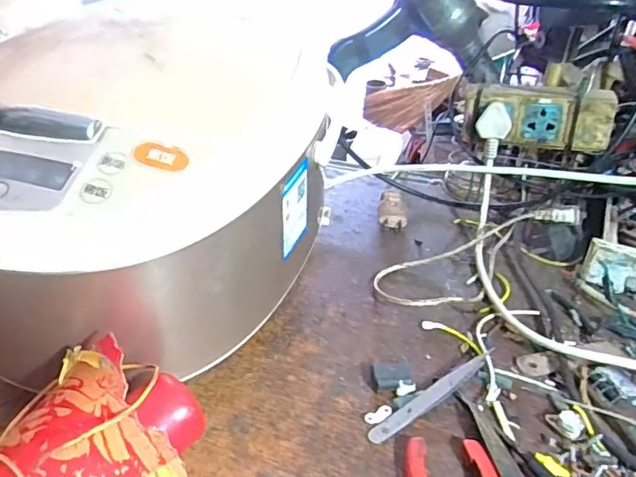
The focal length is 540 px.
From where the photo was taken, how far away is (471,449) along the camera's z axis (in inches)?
13.83

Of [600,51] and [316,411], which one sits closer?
[316,411]

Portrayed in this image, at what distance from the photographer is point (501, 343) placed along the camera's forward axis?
1.475ft

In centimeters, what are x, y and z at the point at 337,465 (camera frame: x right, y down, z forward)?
(1.2, 14.7, 35.1)

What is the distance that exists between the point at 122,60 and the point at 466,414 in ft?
1.091

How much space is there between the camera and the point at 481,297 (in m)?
0.494

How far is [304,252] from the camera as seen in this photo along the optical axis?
17.55 inches

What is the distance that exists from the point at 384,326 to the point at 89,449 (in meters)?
0.270

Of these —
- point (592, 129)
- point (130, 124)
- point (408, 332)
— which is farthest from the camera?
point (592, 129)

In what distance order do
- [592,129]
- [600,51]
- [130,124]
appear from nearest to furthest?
[130,124]
[592,129]
[600,51]

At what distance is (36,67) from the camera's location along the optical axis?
0.338 metres

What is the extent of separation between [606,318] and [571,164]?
0.178 m

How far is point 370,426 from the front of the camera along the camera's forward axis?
0.375m

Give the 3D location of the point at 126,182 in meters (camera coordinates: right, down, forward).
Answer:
(-0.100, -0.029, 0.278)

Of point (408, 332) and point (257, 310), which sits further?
point (408, 332)

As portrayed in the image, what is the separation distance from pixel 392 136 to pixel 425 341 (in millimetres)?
2014

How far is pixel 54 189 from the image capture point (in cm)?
27.5

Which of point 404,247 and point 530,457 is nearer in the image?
point 530,457

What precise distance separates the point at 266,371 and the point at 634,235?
1.216 ft

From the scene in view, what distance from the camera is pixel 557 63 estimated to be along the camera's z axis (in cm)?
54.0

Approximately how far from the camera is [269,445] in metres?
0.358

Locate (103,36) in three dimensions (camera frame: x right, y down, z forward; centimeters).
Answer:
(-14.4, -13.5, 35.5)

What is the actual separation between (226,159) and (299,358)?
17.2 centimetres
